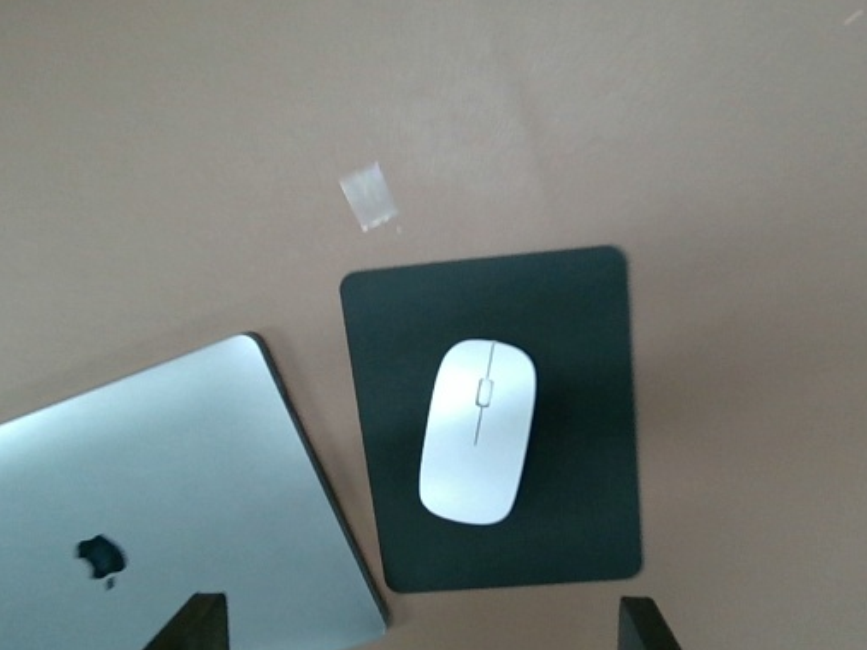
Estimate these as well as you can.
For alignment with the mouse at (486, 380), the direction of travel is right.
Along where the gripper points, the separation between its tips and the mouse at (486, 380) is 22 cm.
